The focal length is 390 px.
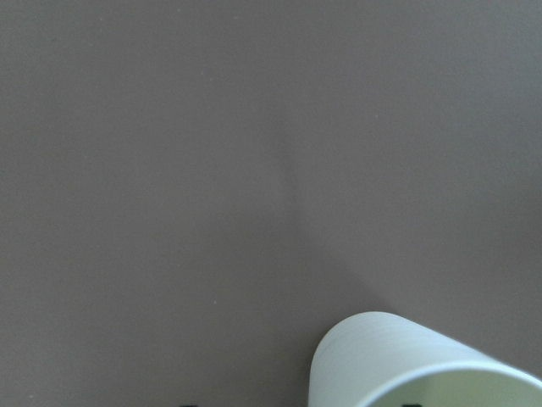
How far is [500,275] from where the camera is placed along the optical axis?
0.585 feet

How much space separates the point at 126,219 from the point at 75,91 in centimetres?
6.3

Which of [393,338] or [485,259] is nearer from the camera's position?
[393,338]

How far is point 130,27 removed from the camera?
182 millimetres

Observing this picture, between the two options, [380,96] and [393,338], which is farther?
[380,96]

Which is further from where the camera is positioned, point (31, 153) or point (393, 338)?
point (31, 153)

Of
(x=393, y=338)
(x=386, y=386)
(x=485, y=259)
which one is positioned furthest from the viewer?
(x=485, y=259)

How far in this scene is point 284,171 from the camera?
180mm

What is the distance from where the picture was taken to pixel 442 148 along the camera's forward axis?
0.588 feet

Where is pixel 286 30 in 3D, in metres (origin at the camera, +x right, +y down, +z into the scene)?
(0.007, -0.080, 0.181)

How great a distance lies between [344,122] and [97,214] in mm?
120

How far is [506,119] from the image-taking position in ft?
0.587

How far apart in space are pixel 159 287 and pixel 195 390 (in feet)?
0.163

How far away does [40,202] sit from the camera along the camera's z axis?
0.181 meters

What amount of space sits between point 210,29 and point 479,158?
13.7 centimetres

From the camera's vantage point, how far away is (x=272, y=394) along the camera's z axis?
179 millimetres

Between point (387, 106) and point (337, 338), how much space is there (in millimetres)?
105

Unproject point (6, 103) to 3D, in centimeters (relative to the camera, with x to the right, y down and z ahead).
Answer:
(-12.3, -4.8, 18.2)

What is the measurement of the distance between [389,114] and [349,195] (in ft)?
0.136

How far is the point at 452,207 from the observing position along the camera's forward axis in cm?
17.9

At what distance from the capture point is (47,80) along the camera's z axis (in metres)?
0.182

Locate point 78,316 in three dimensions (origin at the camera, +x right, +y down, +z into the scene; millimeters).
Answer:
(-89, 51, 180)

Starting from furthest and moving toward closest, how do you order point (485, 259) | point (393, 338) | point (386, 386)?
1. point (485, 259)
2. point (393, 338)
3. point (386, 386)
